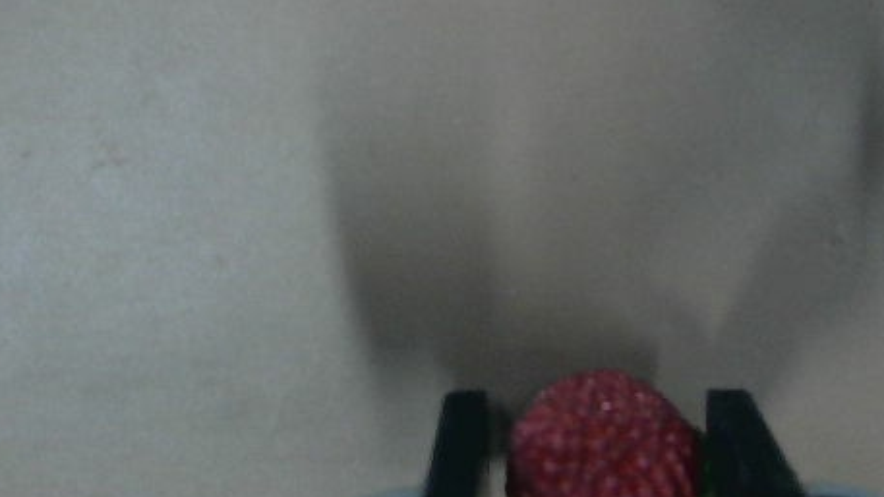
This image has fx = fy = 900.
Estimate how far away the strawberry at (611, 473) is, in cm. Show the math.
Real span: about 3.1 cm
Edges: (507, 473), (701, 473)
Apparent span = 701 - 507 = 194 px
Distance = focal length * real span / apparent span = 900 * 3.1 / 194 = 14.4 cm
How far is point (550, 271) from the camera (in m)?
0.152
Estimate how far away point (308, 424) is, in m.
0.152
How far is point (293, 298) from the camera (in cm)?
14.6
